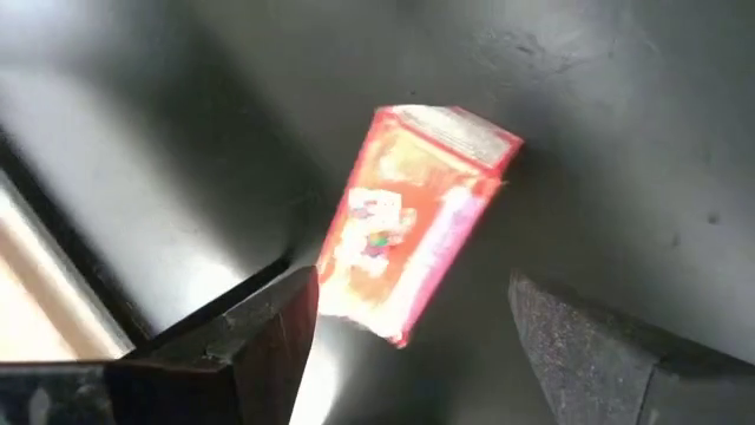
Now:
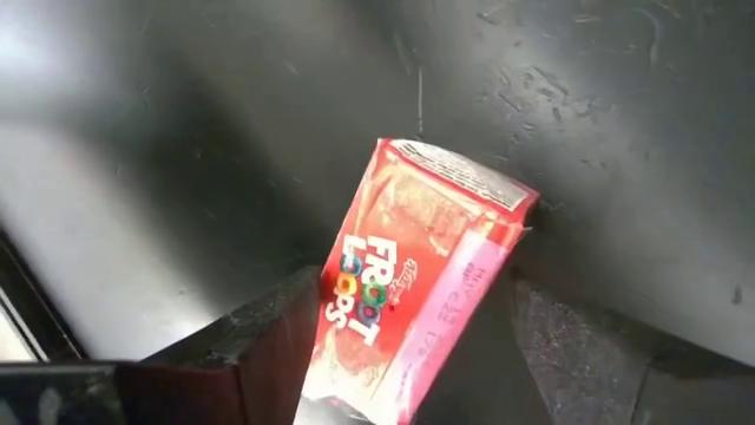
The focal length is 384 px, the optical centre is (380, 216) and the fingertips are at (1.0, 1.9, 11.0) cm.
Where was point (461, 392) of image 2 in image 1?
[451, 304]
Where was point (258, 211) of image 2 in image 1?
[266, 158]
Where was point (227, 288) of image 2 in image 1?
[241, 227]
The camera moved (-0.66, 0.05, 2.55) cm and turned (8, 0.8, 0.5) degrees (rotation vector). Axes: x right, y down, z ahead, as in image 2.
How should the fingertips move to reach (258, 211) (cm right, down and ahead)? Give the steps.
Match in image 1: (266, 158)
Lens distortion: small
Corrected for the turn = (266, 158) rotated by (-8, -0.8, -0.5) degrees = (261, 213)
Parallax in x = 261 - 258 = 3 px, too small to triangulate
Depth ~ 24.8 cm
Right of the camera = (x - centre x) * depth / focal length = (258 - 380) * 24.8 / 384 = -7.9 cm
Down from the camera = (y - centre y) * depth / focal length = (211 - 216) * 24.8 / 384 = -0.3 cm
Offset = (right, down, depth) - fingertips = (-7.9, -0.3, 24.8) - (1.0, 1.9, 11.0) = (-8.9, -2.2, 13.8) cm
Between the fingers? no
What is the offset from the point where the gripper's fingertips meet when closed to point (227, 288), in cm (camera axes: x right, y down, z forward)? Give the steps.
Match in image 1: (241, 227)
Lens distortion: small
Corrected for the turn = (241, 227) rotated by (-8, -0.8, -0.5) degrees = (233, 283)
Parallax in x = 233 - 227 = 6 px, too small to triangulate
Depth ~ 26.6 cm
Right of the camera ~ -10.7 cm
Down from the camera ~ 5.1 cm
Offset = (right, down, depth) - fingertips = (-10.7, 5.1, 26.6) - (1.0, 1.9, 11.0) = (-11.7, 3.2, 15.6) cm
Between the fingers? no
